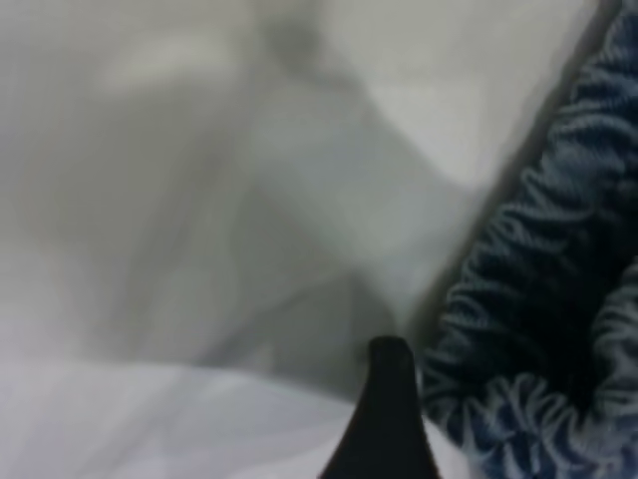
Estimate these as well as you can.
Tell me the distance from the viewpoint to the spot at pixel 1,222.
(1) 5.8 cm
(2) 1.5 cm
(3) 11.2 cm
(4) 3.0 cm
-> 3
